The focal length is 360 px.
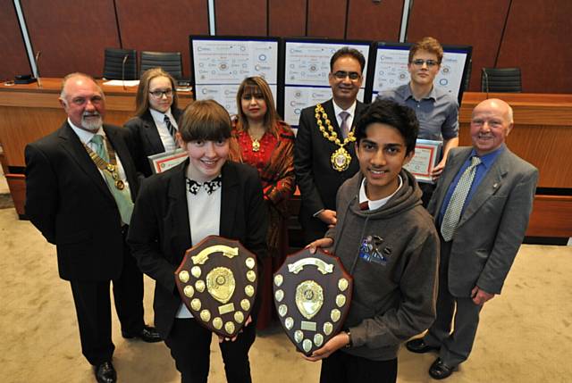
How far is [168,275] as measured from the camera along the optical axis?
4.54ft

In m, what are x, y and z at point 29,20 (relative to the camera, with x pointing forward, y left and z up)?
(5.76, 4.06, 2.71)

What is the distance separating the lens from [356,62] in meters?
1.94

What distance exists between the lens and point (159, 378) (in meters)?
2.17

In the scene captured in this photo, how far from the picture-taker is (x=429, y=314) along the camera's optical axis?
118 cm

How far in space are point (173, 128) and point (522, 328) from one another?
277 cm

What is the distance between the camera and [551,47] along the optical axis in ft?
17.9

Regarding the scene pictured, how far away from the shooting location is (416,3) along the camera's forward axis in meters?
5.32

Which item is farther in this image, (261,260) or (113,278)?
(113,278)

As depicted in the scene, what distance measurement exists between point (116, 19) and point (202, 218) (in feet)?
18.5

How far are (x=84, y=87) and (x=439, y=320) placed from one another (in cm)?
232

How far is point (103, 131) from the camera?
5.93 feet

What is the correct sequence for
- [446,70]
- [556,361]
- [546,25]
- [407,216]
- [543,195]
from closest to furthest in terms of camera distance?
[407,216]
[556,361]
[446,70]
[543,195]
[546,25]

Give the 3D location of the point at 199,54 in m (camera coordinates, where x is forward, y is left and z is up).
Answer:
(2.99, 0.71, 1.13)

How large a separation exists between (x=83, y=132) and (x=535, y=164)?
3748 mm

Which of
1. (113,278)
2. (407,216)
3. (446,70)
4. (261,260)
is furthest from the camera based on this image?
(446,70)

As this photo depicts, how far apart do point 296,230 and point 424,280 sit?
2287 millimetres

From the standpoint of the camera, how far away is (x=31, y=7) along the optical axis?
5.68m

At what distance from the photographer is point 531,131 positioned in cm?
336

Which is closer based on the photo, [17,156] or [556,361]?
[556,361]

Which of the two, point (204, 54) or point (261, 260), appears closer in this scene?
point (261, 260)

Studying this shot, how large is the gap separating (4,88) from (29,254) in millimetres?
1660

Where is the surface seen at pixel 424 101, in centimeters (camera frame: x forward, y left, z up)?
(215, -82, 53)
